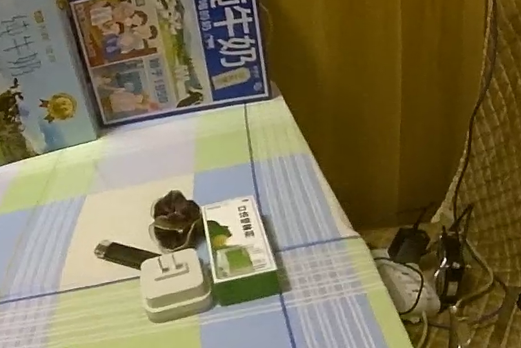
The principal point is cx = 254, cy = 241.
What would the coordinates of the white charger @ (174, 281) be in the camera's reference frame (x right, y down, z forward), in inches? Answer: [-2.4, 1.5, 16.8]
